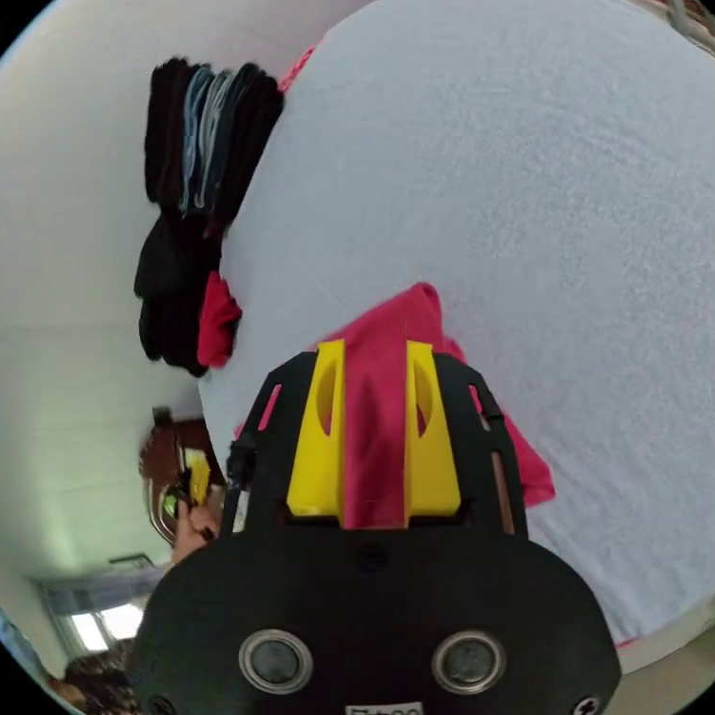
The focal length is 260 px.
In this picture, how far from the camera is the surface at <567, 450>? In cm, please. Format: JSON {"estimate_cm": 15.1}
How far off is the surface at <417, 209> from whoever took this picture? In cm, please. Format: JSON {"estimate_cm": 23.4}
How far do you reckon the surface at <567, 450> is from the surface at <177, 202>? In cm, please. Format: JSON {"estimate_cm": 86.4}
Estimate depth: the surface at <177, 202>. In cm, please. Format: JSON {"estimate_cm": 52.4}
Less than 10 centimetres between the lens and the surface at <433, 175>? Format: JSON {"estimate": false}
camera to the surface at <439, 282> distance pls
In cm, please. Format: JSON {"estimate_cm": 22.5}
